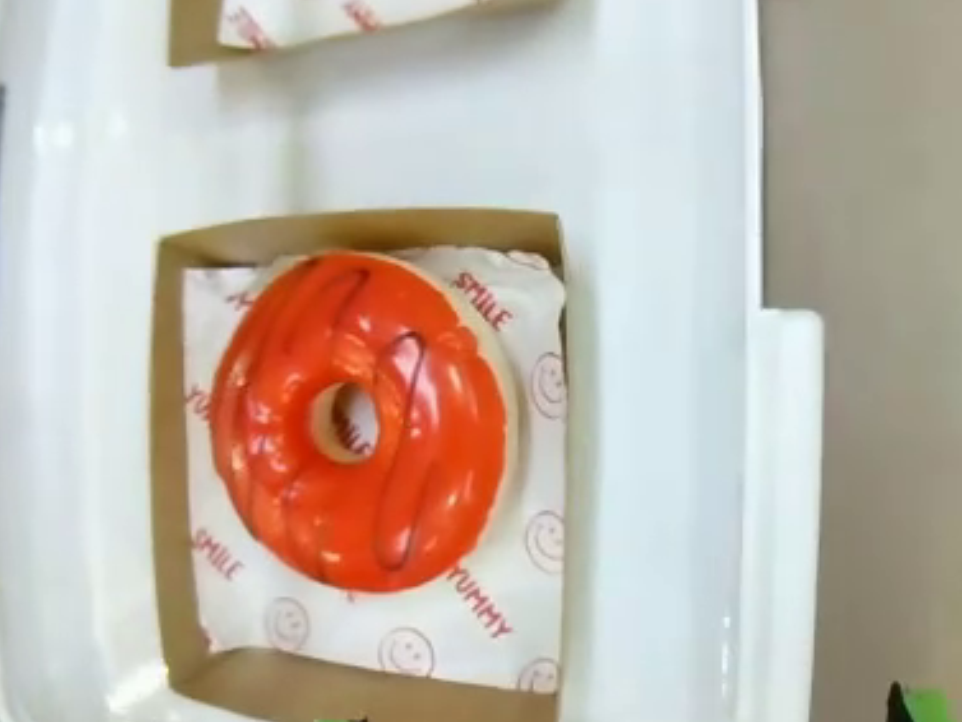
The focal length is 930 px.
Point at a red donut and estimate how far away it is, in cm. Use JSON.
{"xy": [381, 521], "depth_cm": 23.7}
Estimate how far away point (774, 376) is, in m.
0.217
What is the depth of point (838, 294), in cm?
23.6
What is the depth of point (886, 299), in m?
0.232
